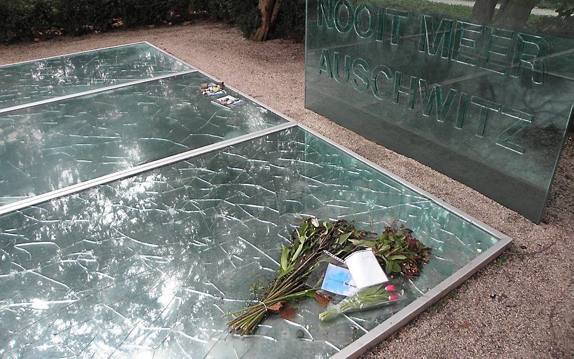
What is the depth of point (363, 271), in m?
2.592
